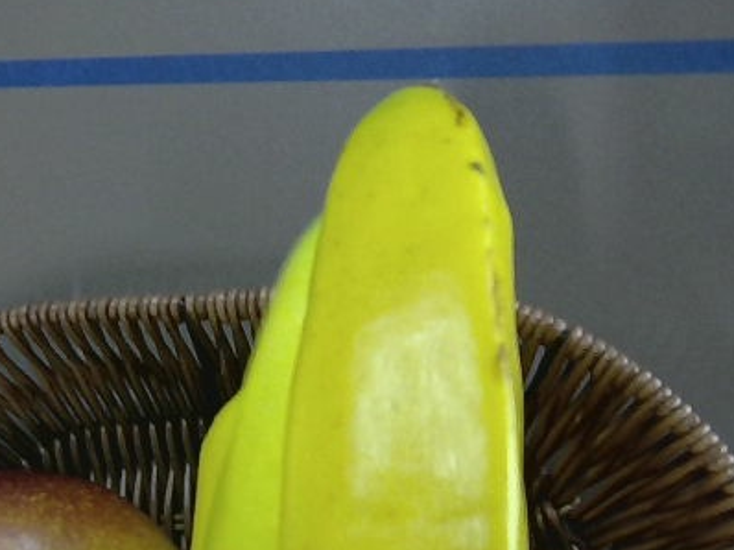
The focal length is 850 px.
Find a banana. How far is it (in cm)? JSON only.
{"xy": [402, 539], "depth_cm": 12.1}
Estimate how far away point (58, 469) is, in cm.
29.3
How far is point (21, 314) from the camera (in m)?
0.263
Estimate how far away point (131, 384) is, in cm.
27.8
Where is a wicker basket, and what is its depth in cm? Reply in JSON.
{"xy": [104, 388], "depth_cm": 27.9}
